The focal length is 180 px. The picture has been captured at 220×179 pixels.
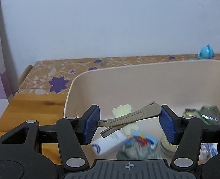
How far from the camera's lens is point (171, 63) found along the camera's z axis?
30.5 centimetres

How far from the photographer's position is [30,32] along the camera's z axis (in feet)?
1.785

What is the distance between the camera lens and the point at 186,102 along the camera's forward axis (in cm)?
35.0

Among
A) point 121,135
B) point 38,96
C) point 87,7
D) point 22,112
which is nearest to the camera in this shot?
point 121,135

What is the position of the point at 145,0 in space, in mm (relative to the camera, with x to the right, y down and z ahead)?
(105, -268, 506)

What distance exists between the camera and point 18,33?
21.38 inches

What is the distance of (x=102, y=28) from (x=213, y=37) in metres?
0.399

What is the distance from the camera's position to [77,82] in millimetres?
280

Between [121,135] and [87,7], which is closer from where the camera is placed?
[121,135]

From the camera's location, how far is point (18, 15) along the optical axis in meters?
0.508

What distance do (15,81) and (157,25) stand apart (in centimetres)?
54.0

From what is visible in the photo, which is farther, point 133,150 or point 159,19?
point 159,19

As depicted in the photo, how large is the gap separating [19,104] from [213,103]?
0.444 m

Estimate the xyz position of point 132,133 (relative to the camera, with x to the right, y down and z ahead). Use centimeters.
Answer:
(3.8, 7.7, 31.8)

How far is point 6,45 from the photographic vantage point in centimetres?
56.0

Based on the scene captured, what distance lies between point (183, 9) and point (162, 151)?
46.0 cm

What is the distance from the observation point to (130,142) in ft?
0.975

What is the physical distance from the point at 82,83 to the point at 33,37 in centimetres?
37.2

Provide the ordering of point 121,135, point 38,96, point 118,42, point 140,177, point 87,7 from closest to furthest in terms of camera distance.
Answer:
point 140,177, point 121,135, point 38,96, point 87,7, point 118,42

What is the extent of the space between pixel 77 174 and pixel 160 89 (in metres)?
0.289

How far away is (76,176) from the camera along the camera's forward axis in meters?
0.059

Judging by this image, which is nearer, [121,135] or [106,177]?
[106,177]

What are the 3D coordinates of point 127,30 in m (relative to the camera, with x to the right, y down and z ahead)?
(0.053, -0.184, 0.560)
